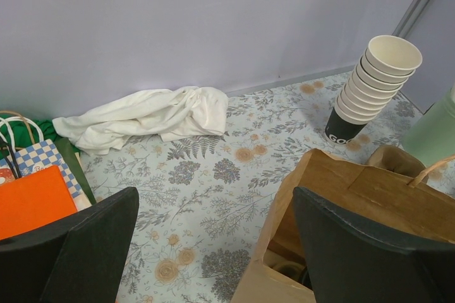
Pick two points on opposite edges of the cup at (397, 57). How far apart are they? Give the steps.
Actual span ≈ 8.6 cm
Endpoints: (368, 46), (419, 65)
Span in the image = sqrt((419 - 368)^2 + (65 - 46)^2) = 54 px
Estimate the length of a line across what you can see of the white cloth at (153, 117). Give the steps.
Actual span ≈ 38.4 cm
Endpoints: (58, 133), (227, 105)
Span in the image = sqrt((227 - 58)^2 + (133 - 105)^2) = 171 px
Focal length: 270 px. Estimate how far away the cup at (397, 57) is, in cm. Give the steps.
Depth = focal length * actual span / span in the image = 270 * 8.6 / 54 = 43.0 cm
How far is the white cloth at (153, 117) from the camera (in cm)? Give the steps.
Depth = focal length * actual span / span in the image = 270 * 38.4 / 171 = 60.6 cm
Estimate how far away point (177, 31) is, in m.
0.55
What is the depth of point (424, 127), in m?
0.59
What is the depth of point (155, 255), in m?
0.48
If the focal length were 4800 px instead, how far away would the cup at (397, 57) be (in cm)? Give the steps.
Depth = focal length * actual span / span in the image = 4800 * 8.6 / 54 = 764.4 cm
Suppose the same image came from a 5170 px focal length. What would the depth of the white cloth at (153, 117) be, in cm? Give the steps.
Depth = focal length * actual span / span in the image = 5170 * 38.4 / 171 = 1161.0 cm
